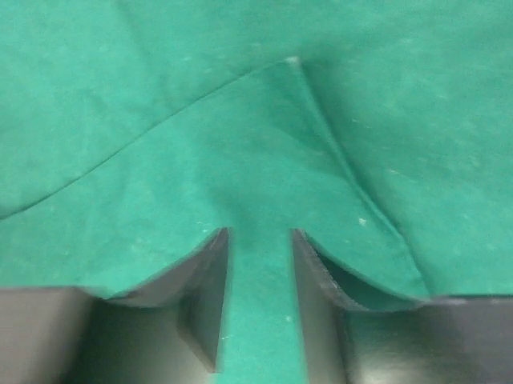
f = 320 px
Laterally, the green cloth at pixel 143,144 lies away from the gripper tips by 8.0 cm to the left.
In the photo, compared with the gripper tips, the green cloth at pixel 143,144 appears higher.
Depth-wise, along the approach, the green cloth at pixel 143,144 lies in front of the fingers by 8.2 cm.
